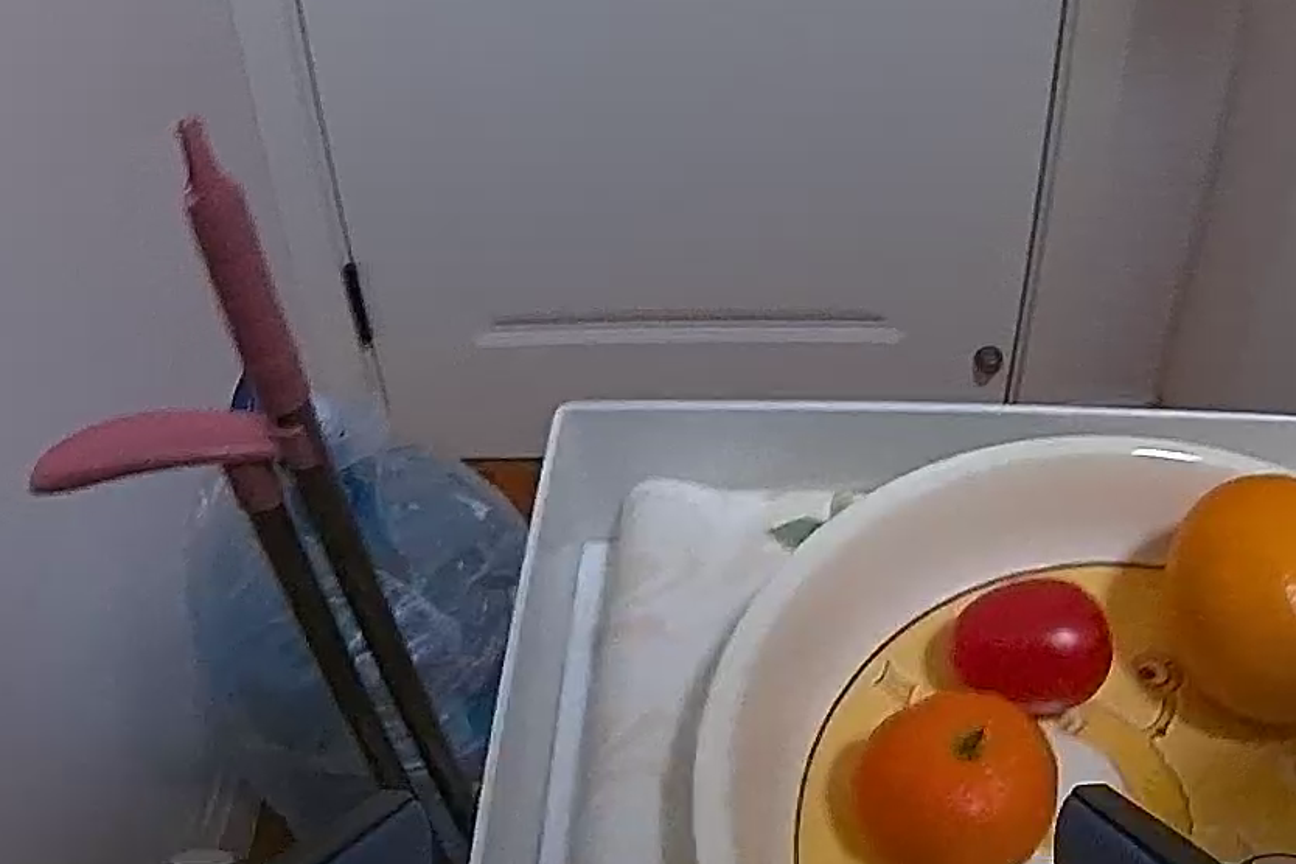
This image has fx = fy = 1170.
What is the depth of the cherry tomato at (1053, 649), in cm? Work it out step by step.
Physical span ≈ 3.4 cm
Edges: (964, 610), (1106, 672)
Apparent span = √((1106 − 964)² + (672 − 610)²) = 155 px
Depth = focal length × physical span / apparent span = 1170 × 3.4 / 155 = 25.7 cm
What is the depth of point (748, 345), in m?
1.314
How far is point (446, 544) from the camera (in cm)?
81.2
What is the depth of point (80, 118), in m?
0.743
